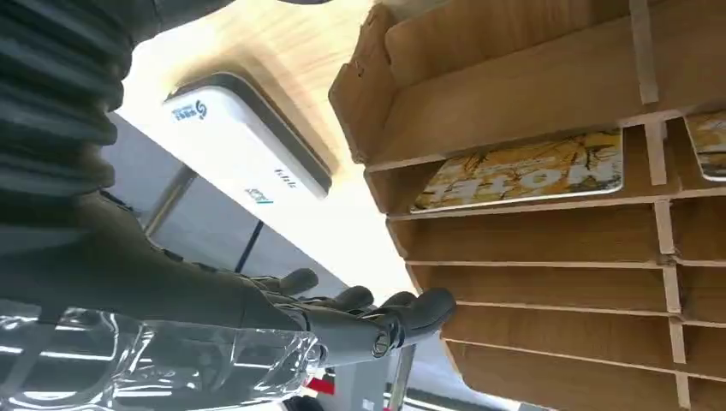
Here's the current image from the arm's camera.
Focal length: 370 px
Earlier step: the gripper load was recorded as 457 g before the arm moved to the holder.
Query: I'm wondering how far the sensor @ (243, 140) is from the card @ (525, 171).
Result: That's roughly 208 mm.
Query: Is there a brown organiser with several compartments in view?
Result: Yes, there is.
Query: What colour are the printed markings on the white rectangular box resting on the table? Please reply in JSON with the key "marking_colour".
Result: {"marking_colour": "blue"}
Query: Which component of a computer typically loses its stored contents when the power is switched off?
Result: The RAM.
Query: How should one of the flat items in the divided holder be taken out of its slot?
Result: Grip its edges and slide gently.
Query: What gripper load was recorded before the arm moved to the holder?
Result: The recorded gripper load was 457 g.
